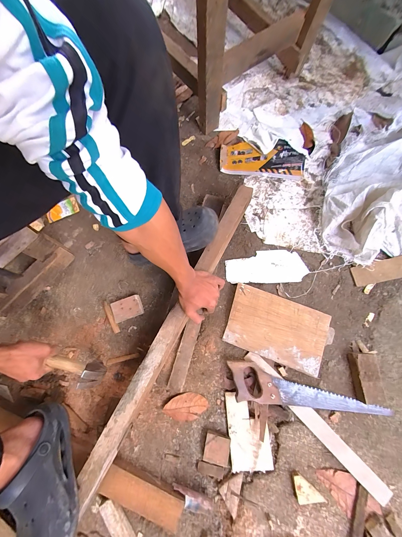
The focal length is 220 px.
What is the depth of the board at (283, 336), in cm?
61.1
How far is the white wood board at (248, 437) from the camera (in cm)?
56.2
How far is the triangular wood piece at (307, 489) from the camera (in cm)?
51.5
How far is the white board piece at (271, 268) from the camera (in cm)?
67.0
